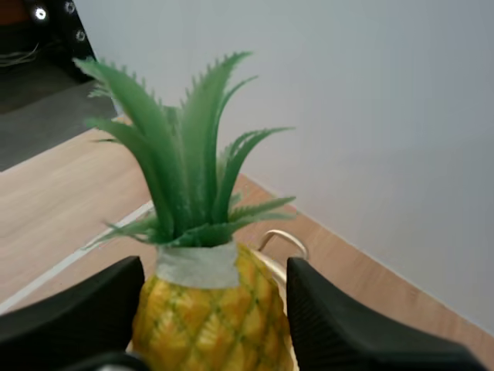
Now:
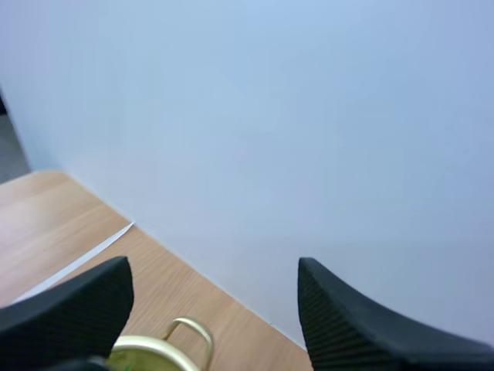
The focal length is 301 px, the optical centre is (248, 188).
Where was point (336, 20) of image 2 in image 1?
out of view
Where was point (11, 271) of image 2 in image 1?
[116, 194]
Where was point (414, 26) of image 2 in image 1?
out of view
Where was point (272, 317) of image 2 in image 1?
[362, 241]
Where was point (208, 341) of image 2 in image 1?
[303, 250]
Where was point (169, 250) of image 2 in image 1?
[252, 178]
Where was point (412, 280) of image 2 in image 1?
out of view
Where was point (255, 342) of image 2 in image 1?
[343, 264]
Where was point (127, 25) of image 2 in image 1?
out of view
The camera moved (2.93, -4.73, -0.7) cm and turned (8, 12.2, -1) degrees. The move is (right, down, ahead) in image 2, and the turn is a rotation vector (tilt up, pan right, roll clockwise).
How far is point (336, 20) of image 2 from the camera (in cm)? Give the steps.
In image 1: out of view, so can't triangulate
Depth ≈ 19.4 cm
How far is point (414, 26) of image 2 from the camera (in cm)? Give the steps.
In image 1: out of view, so can't triangulate
Depth ≈ 17.3 cm
